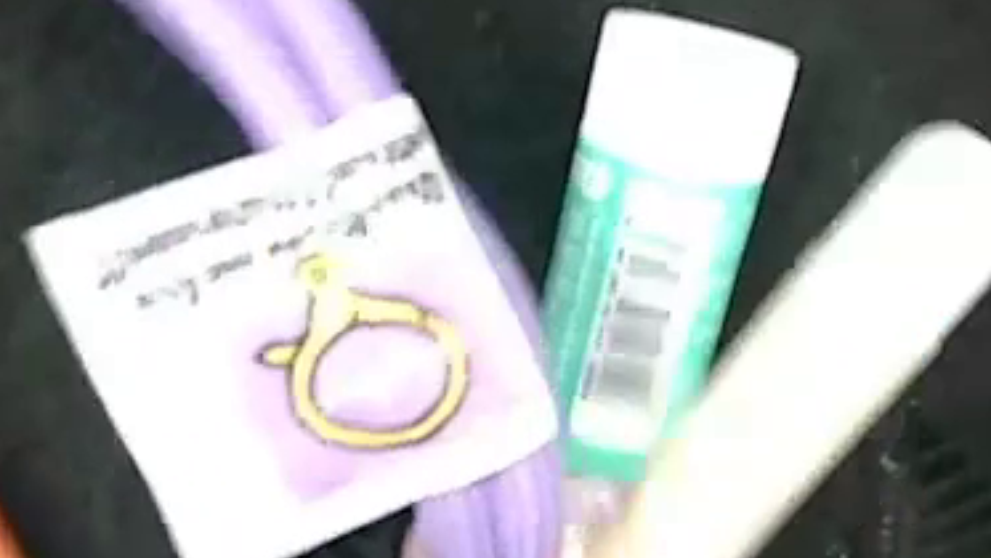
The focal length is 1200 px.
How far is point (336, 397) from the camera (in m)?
0.105
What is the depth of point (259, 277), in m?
0.102
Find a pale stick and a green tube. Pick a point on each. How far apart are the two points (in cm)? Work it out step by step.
Pale stick: pixel (848, 312), depth: about 13.7 cm
Green tube: pixel (649, 245), depth: about 12.8 cm
Offset across the image: about 2.4 cm
Depth offset = 13.7 - 12.8 = 0.9 cm
Distance = sqrt(offset across the image^2 + depth offset^2) = sqrt(2.4^2 + 0.9^2) = 2.6 cm
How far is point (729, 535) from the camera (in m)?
0.139
